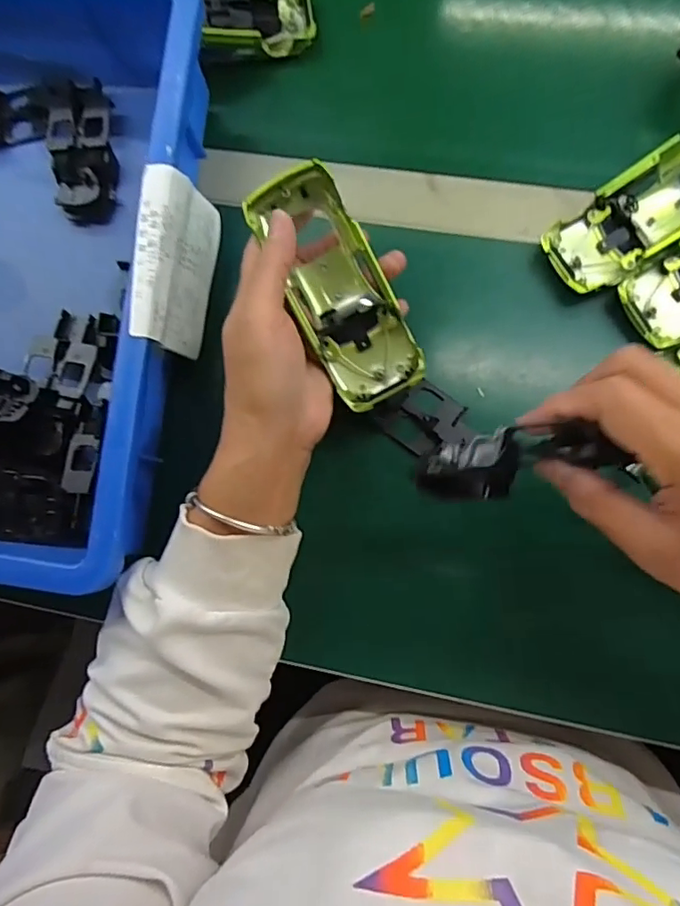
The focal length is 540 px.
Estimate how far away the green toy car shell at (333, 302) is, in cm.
31.0
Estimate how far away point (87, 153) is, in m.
0.372
